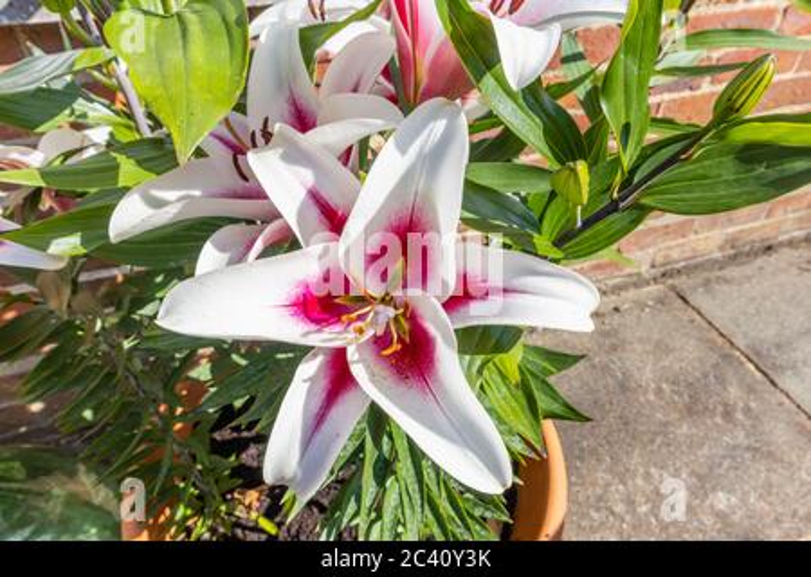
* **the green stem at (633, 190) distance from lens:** 19.9 inches.
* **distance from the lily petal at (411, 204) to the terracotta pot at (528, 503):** 16.8 inches.
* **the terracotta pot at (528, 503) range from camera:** 32.0 inches.
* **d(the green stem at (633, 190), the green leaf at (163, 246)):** 9.1 inches.
